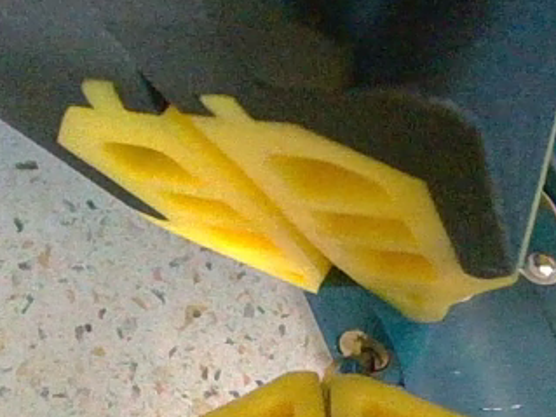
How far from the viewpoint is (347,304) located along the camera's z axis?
9.8 cm

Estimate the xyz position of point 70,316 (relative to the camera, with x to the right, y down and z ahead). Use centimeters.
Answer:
(-4.1, 2.1, 13.9)

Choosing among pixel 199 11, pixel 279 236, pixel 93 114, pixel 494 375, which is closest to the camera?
pixel 199 11

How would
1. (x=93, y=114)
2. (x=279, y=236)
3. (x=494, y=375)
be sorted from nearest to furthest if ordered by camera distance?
(x=93, y=114) → (x=279, y=236) → (x=494, y=375)

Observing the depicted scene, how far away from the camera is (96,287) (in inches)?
5.67

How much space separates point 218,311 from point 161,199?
3.06 inches

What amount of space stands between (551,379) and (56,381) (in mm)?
93

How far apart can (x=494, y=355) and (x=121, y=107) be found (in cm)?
10.0

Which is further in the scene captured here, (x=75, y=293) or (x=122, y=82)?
(x=75, y=293)

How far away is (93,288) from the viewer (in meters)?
0.14

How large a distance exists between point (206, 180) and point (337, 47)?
33 mm

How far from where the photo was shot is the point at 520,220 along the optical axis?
64 mm

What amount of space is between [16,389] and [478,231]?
0.10 m

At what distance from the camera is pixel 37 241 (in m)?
0.14

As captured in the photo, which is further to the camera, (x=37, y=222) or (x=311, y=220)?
(x=37, y=222)

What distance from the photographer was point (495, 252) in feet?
0.21

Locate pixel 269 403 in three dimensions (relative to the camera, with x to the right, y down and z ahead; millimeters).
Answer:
(-1, 23, 84)

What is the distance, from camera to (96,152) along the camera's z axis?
7.4 centimetres

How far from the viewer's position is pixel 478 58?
47mm

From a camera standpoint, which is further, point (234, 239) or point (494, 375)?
point (494, 375)

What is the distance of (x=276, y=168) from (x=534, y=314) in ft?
0.27

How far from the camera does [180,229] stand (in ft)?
0.32

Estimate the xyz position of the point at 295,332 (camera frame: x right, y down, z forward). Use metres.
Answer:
(0.005, 0.030, 0.170)
